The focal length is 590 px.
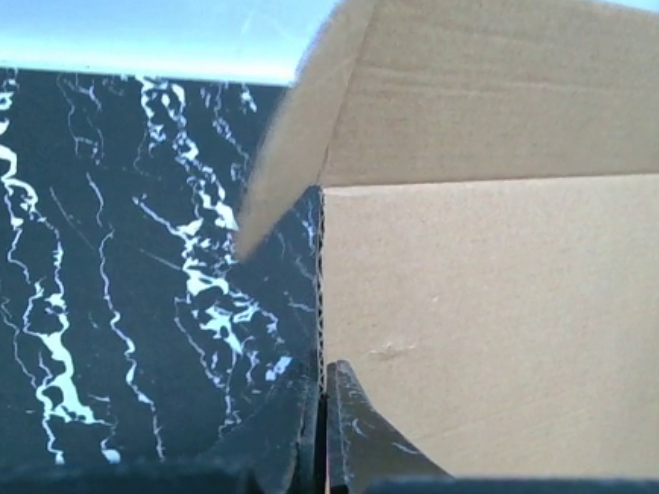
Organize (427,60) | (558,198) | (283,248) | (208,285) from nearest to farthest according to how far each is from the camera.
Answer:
1. (427,60)
2. (558,198)
3. (208,285)
4. (283,248)

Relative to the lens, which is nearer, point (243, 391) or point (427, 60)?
point (427, 60)

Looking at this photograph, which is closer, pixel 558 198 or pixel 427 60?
pixel 427 60

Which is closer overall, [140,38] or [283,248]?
[283,248]

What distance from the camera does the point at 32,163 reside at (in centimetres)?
42.6

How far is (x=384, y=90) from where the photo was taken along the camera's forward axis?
5.67 inches

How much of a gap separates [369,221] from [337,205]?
0.012m

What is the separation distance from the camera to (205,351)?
1.187ft

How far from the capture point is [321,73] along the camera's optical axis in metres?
0.132

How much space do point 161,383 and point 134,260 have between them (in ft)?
0.313

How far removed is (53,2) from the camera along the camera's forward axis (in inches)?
19.53

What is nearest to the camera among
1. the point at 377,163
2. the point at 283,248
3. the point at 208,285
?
the point at 377,163

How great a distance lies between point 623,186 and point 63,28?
0.465 m

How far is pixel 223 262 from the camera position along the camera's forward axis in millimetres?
417

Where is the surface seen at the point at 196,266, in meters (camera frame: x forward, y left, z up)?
(0.407, 0.091, -0.014)

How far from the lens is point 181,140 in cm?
49.6

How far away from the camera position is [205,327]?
374mm

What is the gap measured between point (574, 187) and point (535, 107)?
63 millimetres

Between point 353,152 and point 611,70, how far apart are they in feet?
0.278

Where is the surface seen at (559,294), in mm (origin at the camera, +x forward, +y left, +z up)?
(231, -90, -19)

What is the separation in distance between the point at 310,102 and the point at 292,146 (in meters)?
0.012

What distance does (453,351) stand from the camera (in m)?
0.203

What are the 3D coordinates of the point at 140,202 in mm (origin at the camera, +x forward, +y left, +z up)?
(432, 136, 31)
